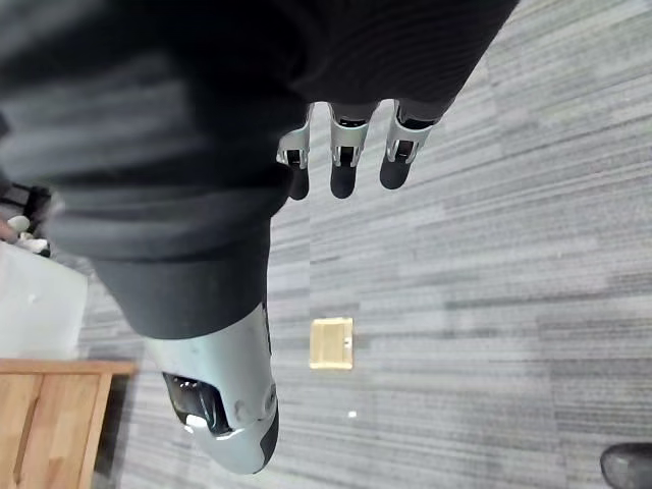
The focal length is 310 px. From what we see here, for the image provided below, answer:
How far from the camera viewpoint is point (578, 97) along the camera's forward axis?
0.576 meters

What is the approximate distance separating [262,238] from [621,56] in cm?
83.7

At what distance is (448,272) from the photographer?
613 millimetres

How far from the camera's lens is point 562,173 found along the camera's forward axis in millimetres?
556

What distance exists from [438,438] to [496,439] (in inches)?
3.64

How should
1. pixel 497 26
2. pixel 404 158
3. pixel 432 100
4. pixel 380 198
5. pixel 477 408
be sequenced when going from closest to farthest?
pixel 497 26
pixel 432 100
pixel 404 158
pixel 477 408
pixel 380 198

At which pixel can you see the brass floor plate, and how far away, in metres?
(331, 343), 0.713 metres

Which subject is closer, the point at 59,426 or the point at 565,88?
the point at 565,88

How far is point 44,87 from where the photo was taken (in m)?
0.038

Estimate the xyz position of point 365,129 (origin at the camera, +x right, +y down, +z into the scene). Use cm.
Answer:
(2.2, -5.8, 14.2)

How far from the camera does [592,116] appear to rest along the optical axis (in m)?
0.555

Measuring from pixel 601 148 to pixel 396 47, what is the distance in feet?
2.275

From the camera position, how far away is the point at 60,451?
903 mm

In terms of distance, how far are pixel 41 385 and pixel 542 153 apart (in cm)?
140.0

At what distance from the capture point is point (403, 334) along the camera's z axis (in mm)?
627

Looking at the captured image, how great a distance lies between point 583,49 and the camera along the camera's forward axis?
59.3cm

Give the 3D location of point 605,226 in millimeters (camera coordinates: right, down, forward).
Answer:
(472, -48, 502)

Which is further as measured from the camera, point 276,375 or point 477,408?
point 276,375
